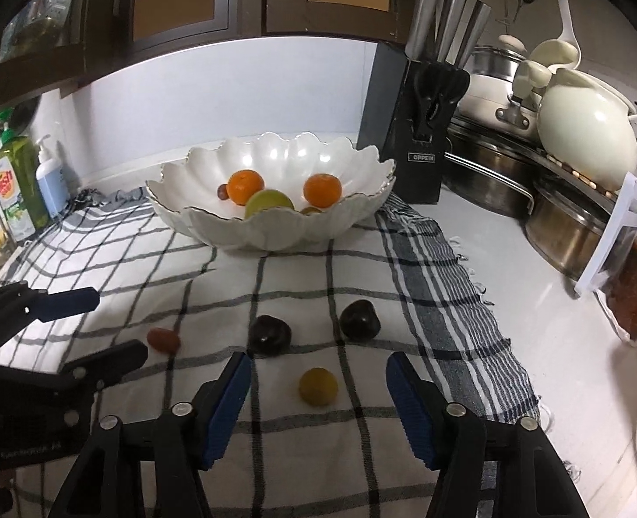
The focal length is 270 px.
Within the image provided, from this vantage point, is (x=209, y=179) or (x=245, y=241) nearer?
(x=245, y=241)

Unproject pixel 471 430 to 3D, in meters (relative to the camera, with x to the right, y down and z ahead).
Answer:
(0.045, 0.049, 0.058)

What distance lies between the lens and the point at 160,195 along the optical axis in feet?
0.822

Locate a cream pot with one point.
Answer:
(585,129)

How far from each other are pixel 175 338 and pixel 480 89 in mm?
497

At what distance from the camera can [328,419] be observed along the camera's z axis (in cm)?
13.4

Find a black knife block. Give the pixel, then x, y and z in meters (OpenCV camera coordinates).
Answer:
[410,139], at (0.118, -0.157, 0.312)

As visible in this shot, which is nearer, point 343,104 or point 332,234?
point 332,234

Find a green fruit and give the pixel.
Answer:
(268, 202)

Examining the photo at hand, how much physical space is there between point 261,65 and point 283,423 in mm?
485

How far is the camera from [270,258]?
250mm

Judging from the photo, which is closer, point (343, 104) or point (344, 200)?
point (344, 200)

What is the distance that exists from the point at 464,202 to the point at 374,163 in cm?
17.9

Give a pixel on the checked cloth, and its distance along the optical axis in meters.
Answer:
(109, 261), 0.248 meters

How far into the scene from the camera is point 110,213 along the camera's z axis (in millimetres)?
354

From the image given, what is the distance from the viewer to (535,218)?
0.286 m

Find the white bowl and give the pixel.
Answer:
(270, 231)

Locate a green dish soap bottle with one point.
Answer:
(19, 186)

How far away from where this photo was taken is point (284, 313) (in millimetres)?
198

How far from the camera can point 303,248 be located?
263 mm

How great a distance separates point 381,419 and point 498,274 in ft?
0.680

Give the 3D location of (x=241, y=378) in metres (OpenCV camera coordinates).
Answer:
(-0.031, 0.048, 0.099)

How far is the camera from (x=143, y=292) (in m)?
0.212
